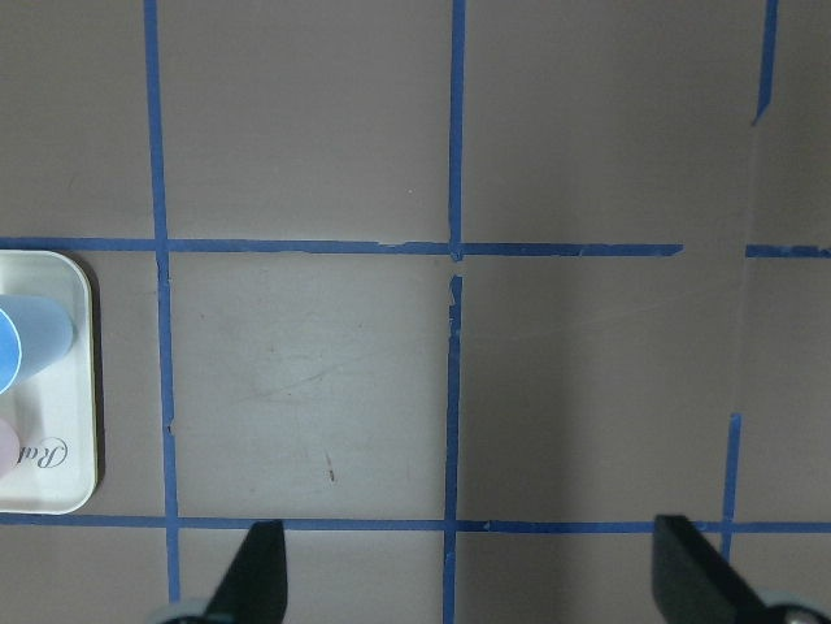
**Question:** In order to align with the cup at (35, 328), should the arm translate left or right?
[1] left [2] right
**Answer:** 1

**Question:** How far in the gripper's pointing direction does the cup at (35, 328) lie beyond the fingertips?
[1] 116 cm [2] 28 cm [3] 57 cm [4] 14 cm
**Answer:** 2

